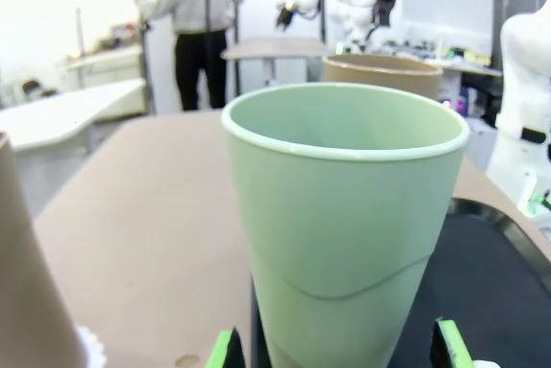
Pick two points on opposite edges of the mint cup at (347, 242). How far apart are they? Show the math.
Real size ≈ 7.0 cm
Edges: (251, 261), (441, 224)
Apparent size = √((441 − 251)² + (261 − 224)²) = 194 px
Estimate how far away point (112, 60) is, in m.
2.802
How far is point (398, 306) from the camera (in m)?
0.128
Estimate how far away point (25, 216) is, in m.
0.142
